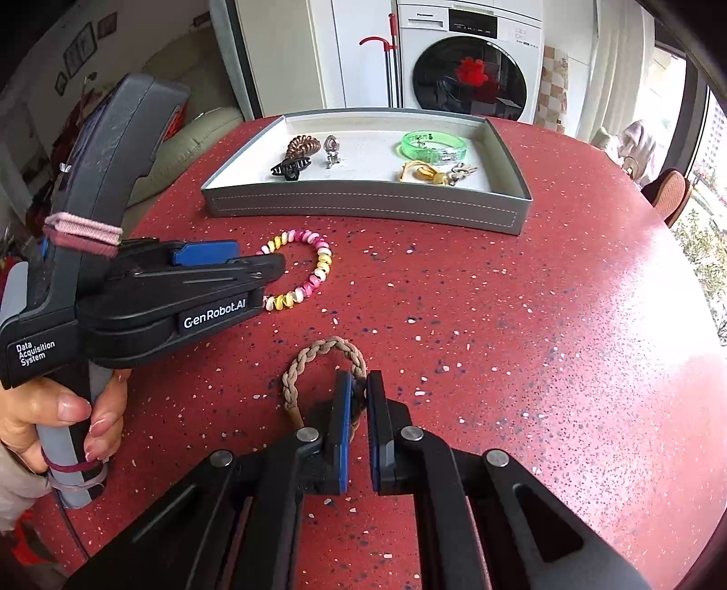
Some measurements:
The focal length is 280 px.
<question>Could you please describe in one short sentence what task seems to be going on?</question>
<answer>Hair ties and small accessories on the table seem to be being tidied into the shallow tray.</answer>
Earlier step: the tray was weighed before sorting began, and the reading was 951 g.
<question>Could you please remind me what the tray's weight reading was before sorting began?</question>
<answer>The tray's weight reading was 951 g.</answer>
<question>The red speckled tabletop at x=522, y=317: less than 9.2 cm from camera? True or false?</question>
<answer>False.</answer>
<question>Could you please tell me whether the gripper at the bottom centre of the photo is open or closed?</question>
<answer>Almost fully closed</answer>
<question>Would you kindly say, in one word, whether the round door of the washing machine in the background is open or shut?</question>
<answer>Shut</answer>
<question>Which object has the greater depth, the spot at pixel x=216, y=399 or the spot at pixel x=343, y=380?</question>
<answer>The spot at pixel x=216, y=399.</answer>
